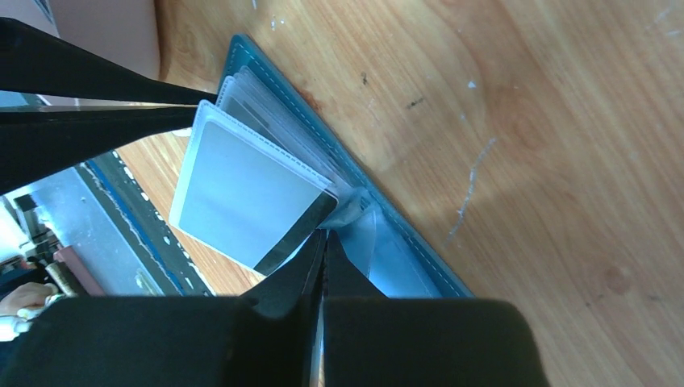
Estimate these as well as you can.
<question>How far is it from the surface at <298, 190> over to the surface at <238, 189>? Roughly is fine.</question>
<answer>3 cm</answer>
<question>Camera-to-surface at <238, 189> range? Roughly is fine.</question>
<answer>14 cm</answer>
<question>Which of these is closer to the viewer: the surface at <543, 229> or the surface at <298, 190>?</question>
<answer>the surface at <543, 229></answer>
<question>I want to know how far the surface at <358, 284> is from the surface at <349, 73>. Roughly is fine.</question>
<answer>7 cm</answer>
<question>Is the surface at <141, 270> nearer to the point the photo was taken from than the surface at <349, 73>? Yes or no?</question>
<answer>no</answer>
